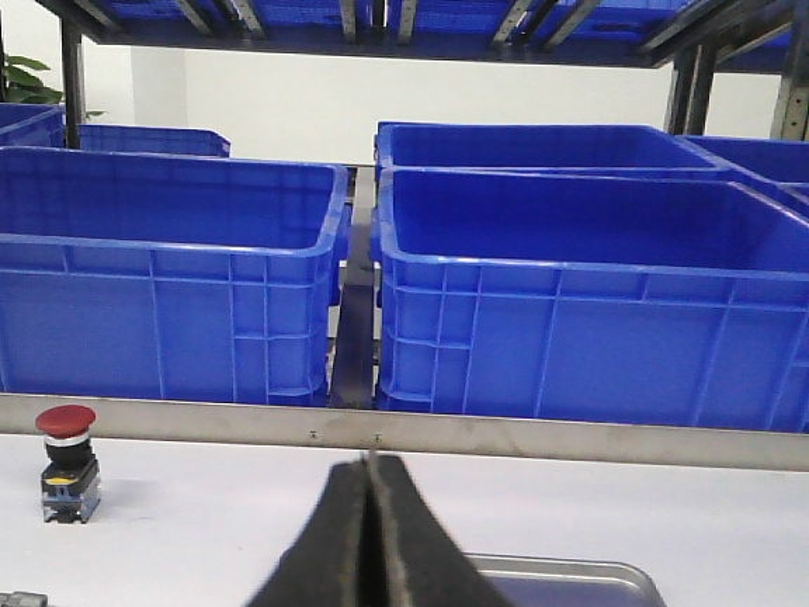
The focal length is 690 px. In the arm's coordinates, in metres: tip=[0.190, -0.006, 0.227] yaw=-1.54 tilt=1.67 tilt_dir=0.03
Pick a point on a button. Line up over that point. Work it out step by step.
Button: at (66, 461)
Going straight down, the gripper lands: below the image
Offset right in the image ≈ -0.201 m
Offset up in the image ≈ 0.328 m
Image right, in the arm's axes = (cos(yaw), sin(yaw)) = (cos(-1.54), sin(-1.54)) = (0.031, -1.000)
Image up, in the arm's axes = (-sin(yaw), cos(yaw)) = (1.000, 0.031)
Move = offset right * image right + offset up * image up = -0.201 * (0.031, -1.000) + 0.328 * (1.000, 0.031) = (0.322, 0.211) m
Target = tip + move = (0.190, -0.006) + (0.322, 0.211) = (0.512, 0.205) m
Distance to move = sqrt(0.322^2 + 0.211^2) = 0.385 m
Lined up already (within 0.02 m)? 0.385 >= 0.02, so no
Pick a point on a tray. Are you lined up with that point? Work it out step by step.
Tray: at (599, 597)
Going straight down, the gripper lands: below the image
Offset right in the image ≈ 0.146 m
Offset up in the image ≈ 0.268 m
Image right, in the arm's axes = (cos(yaw), sin(yaw)) = (cos(-1.54), sin(-1.54)) = (0.031, -1.000)
Image up, in the arm's axes = (-sin(yaw), cos(yaw)) = (1.000, 0.031)
Move = offset right * image right + offset up * image up = 0.146 * (0.031, -1.000) + 0.268 * (1.000, 0.031) = (0.273, -0.138) m
Target = tip + move = (0.190, -0.006) + (0.273, -0.138) = (0.463, -0.144) m
Distance to move = sqrt(0.273^2 + (-0.138)^2) = 0.306 m
Lined up (within 0.02 m)? 0.306 >= 0.02, so no
